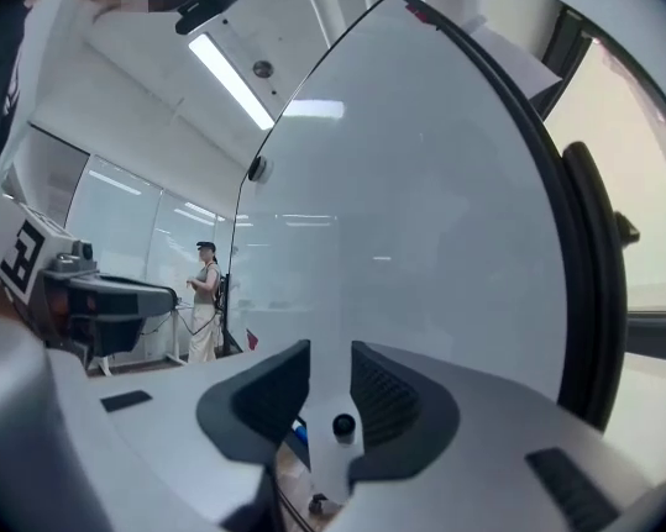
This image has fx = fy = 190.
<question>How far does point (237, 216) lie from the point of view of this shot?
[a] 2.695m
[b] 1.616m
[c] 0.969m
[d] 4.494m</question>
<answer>c</answer>
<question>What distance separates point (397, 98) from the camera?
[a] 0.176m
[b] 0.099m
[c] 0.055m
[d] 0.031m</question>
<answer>a</answer>
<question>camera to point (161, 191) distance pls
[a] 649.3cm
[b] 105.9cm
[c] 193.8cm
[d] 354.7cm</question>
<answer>c</answer>
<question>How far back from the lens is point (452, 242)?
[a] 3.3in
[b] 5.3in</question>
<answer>b</answer>
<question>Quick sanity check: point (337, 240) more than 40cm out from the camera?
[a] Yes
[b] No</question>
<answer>b</answer>
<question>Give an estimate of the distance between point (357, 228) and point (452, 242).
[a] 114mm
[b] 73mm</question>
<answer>a</answer>
